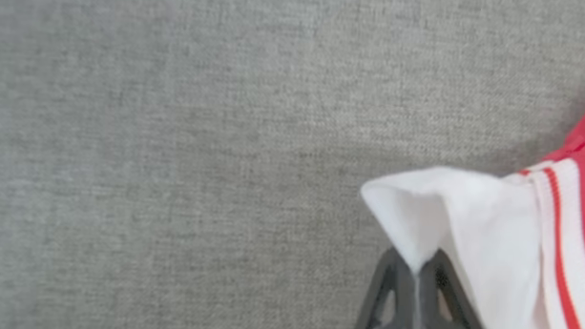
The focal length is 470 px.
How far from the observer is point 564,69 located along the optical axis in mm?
144

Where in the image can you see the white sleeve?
[492, 241]

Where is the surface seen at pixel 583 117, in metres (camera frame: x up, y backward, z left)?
(0.017, -0.136, -0.093)

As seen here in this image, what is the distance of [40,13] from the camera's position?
0.510 ft

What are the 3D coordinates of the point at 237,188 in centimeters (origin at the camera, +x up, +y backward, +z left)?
(-0.7, -13.9, 1.5)

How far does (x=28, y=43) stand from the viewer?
0.502 feet

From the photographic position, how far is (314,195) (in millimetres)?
138

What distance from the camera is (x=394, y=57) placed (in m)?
0.147

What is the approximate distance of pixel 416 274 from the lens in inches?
3.49

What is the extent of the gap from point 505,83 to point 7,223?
5.75 inches

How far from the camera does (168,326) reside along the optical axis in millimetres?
132

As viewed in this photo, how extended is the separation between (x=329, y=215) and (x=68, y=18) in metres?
0.091

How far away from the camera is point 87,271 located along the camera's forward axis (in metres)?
0.137

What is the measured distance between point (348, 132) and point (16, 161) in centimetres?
8.8
